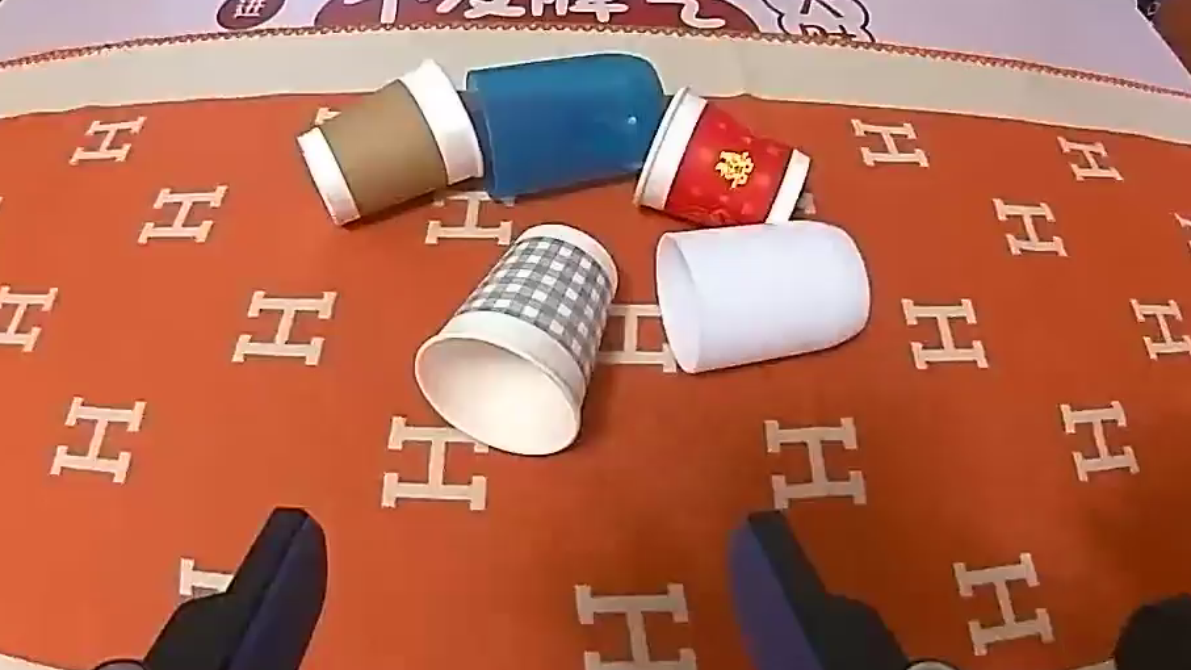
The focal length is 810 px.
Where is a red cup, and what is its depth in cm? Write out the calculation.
Pixel: (708, 168)
Edges: (653, 142), (797, 202)
Span in pixels = √((797 − 653)² + (202 − 142)²) = 156 px
Real span ≈ 8.2 cm
Distance = focal length × real span / span in pixels = 810 × 8.2 / 156 = 42.6 cm
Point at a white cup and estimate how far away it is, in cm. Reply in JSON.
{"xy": [745, 293], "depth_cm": 36.3}
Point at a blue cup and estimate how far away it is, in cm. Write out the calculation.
Pixel: (554, 121)
Edges: (557, 59), (581, 184)
Span in pixels = √((581 − 557)² + (184 − 59)²) = 127 px
Real span ≈ 7.4 cm
Distance = focal length × real span / span in pixels = 810 × 7.4 / 127 = 47.2 cm
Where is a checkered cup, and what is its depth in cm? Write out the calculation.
Pixel: (511, 388)
Edges: (484, 442), (541, 225)
Span in pixels = √((541 − 484)² + (442 − 225)²) = 224 px
Real span ≈ 10.6 cm
Distance = focal length × real span / span in pixels = 810 × 10.6 / 224 = 38.3 cm
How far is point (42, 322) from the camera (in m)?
0.421
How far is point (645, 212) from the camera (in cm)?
46.5
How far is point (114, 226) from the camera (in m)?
0.464
